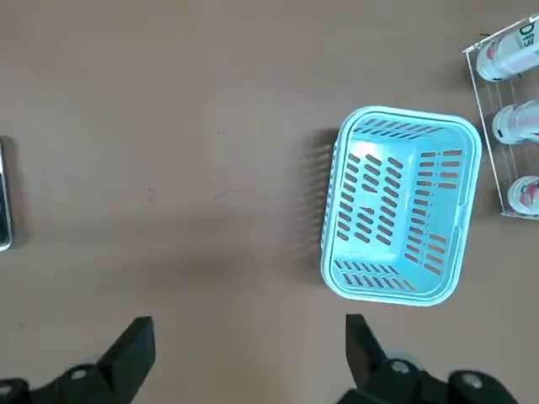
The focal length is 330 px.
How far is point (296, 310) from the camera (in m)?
0.621
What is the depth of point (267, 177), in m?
0.596
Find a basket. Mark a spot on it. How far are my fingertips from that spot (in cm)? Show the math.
Where the fingertips would meet: at (252, 317), depth ≈ 15.6 cm
Basket: at (397, 214), depth ≈ 60.4 cm
Forward = object depth - fingertip depth = 60.4 - 15.6 = 44.8 cm
Right of the fingertips ≈ 24.3 cm
Down from the fingertips ≈ -3.5 cm
Total distance = sqrt(forward^2 + right^2 + down^2) = sqrt(44.8^2 + 24.3^2 + (-3.5)^2) = 51.1 cm
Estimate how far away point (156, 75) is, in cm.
57.3
